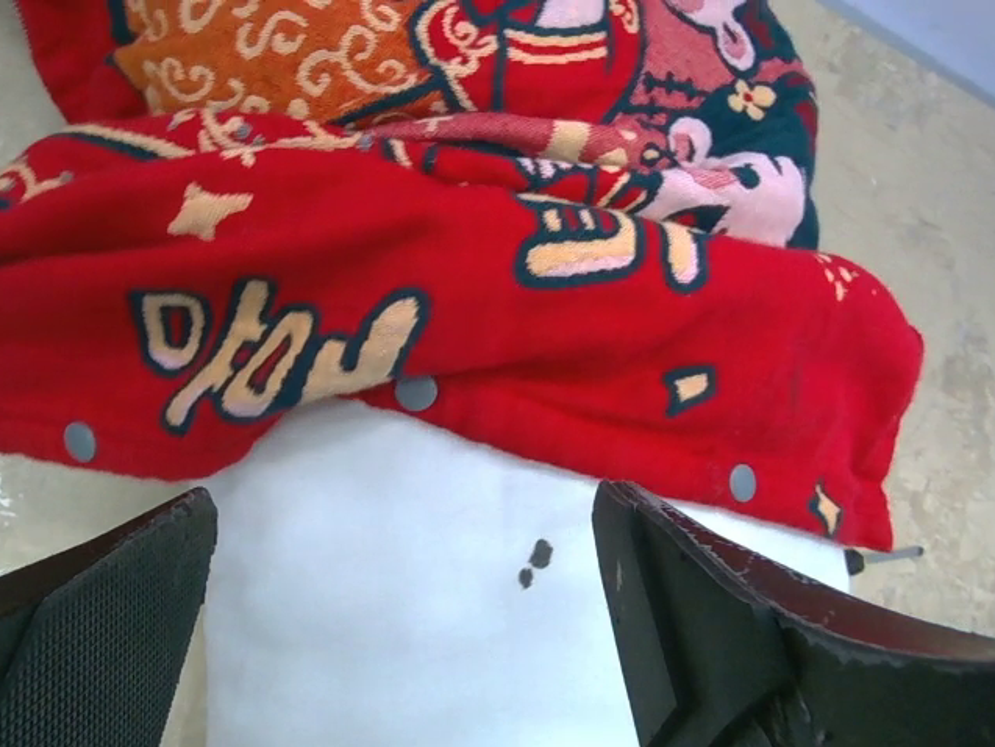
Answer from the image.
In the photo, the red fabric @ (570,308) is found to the right of the gripper.
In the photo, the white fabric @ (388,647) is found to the left of the gripper.
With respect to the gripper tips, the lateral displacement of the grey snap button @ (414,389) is 0.4 cm left.
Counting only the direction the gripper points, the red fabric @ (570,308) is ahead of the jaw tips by 6.8 cm.
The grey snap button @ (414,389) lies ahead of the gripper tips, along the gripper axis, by 6.2 cm.
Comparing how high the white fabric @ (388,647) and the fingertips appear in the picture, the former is lower.
